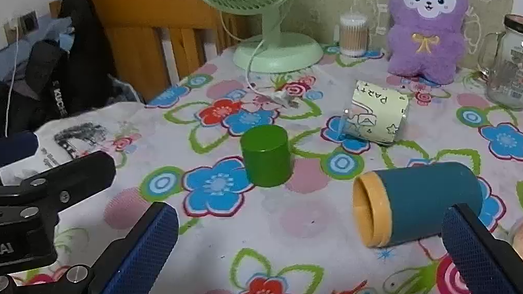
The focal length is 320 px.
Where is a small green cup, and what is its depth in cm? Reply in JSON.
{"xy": [266, 158], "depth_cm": 30.9}
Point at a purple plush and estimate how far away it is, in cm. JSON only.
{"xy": [428, 2], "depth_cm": 47.9}
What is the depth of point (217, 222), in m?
0.285
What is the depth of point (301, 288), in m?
0.228
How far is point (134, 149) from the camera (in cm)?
37.7
